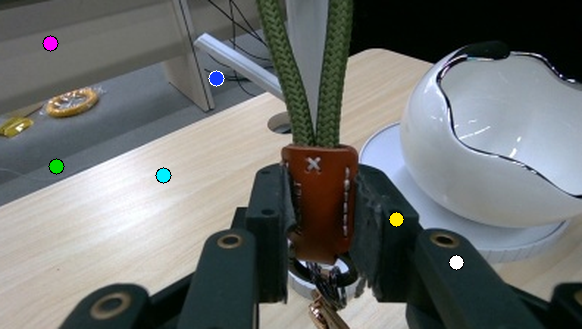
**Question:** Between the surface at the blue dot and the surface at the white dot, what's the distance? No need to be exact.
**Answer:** 87 inches

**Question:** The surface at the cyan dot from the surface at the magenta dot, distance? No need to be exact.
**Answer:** 52 inches

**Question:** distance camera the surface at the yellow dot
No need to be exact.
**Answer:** 3 inches

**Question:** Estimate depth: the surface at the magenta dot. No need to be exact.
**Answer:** 49 inches

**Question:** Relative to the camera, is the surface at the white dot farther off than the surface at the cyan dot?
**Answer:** No

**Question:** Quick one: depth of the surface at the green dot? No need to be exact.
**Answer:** 61 inches

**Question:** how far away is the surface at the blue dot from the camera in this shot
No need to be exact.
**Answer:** 84 inches

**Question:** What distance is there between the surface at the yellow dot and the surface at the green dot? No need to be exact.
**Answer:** 74 inches

